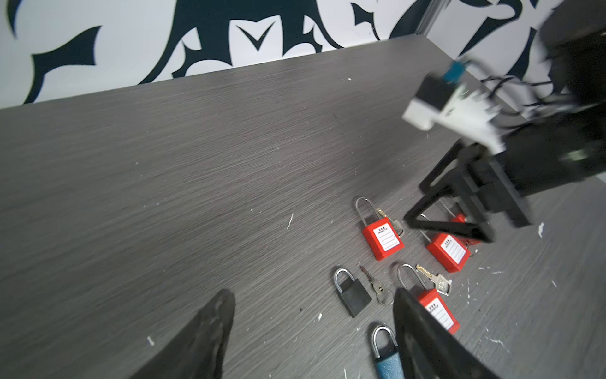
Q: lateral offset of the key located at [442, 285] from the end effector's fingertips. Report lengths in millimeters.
The left-right offset of the key located at [442, 285] with respect to the end effector is 188 mm right.

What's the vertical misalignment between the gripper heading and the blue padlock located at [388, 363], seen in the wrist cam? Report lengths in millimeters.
Relative to where the jaws point in the wrist view, the blue padlock located at [388, 363] is 181 mm down.

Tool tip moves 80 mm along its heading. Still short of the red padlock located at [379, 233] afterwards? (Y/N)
Y

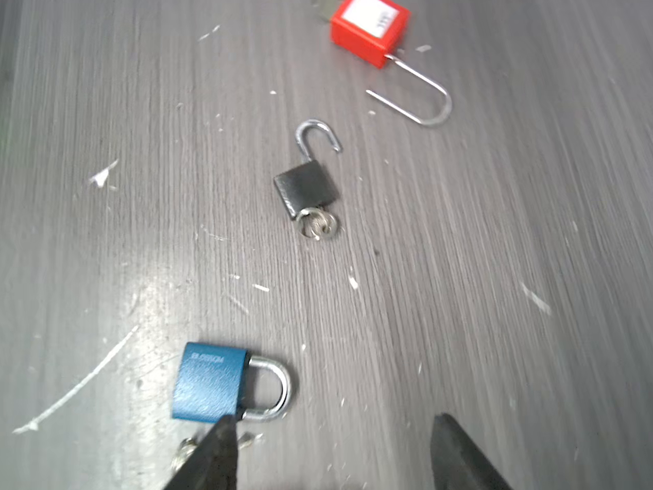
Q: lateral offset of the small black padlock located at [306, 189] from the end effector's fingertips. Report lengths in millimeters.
The left-right offset of the small black padlock located at [306, 189] with respect to the end effector is 19 mm left.

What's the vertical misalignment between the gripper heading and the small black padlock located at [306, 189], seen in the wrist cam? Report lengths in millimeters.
Relative to where the jaws point in the wrist view, the small black padlock located at [306, 189] is 9 mm up.

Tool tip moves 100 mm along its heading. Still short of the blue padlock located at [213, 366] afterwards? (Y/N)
N

